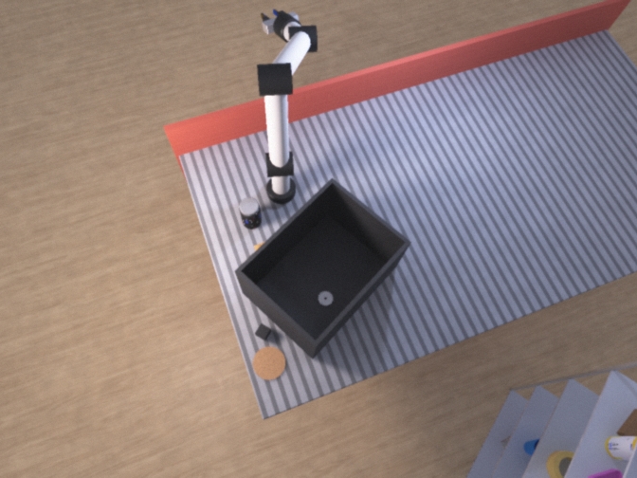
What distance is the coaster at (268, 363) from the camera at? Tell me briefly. Somewhere near 1.41 metres.
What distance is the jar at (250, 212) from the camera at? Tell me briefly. Somewhere near 1.47 metres.
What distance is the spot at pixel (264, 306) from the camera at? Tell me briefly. Somewhere near 1.36 metres.
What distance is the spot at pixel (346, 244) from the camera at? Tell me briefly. Somewhere near 1.57 metres.
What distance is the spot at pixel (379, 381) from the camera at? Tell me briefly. Somewhere near 2.27 metres.
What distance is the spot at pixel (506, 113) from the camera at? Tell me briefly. Somewhere near 1.81 metres.
